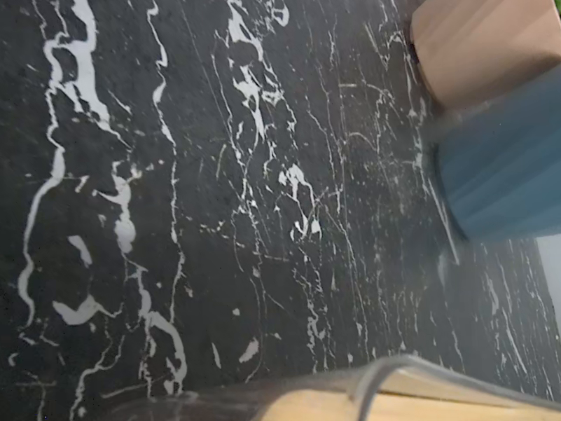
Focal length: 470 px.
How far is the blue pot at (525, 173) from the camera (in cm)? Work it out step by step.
True size ≈ 11.7 cm
Opposite edges: (503, 96), (544, 234)
Apparent size = √((544 − 503)² + (234 − 96)²) = 144 px
Depth = focal length × true size / apparent size = 470 × 11.7 / 144 = 38.2 cm
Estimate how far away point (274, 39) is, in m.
0.288
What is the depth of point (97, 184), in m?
0.173
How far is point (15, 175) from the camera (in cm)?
15.3
